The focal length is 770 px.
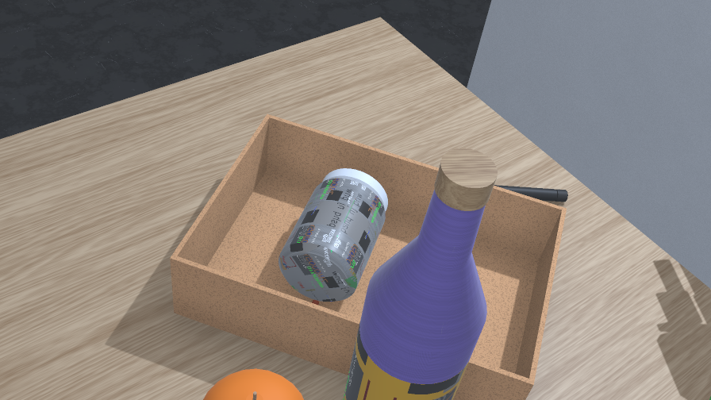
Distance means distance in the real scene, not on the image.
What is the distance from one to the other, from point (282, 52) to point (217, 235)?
1.076ft

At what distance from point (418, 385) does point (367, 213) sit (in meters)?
0.234

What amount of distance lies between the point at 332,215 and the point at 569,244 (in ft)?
0.880

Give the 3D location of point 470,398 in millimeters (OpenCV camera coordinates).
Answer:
(92, 158, 618)

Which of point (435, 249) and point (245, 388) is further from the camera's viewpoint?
point (245, 388)

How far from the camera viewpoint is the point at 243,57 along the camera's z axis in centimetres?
217.5

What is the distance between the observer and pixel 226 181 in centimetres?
68.9

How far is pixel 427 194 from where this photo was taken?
2.483ft

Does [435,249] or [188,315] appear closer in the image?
[435,249]

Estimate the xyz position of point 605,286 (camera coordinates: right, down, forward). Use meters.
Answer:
(0.245, 0.085, 0.758)

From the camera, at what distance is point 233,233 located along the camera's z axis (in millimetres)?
742

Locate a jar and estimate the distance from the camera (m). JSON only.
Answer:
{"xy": [335, 236], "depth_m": 0.658}

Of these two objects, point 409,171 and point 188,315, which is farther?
point 409,171

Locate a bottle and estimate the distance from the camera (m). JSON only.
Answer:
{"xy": [427, 295], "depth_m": 0.444}

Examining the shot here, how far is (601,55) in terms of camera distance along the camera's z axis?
3.512 feet

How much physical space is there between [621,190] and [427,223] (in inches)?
30.99

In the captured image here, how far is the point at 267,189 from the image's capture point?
0.789 meters

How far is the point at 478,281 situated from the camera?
0.464 meters

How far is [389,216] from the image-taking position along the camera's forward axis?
78.3cm
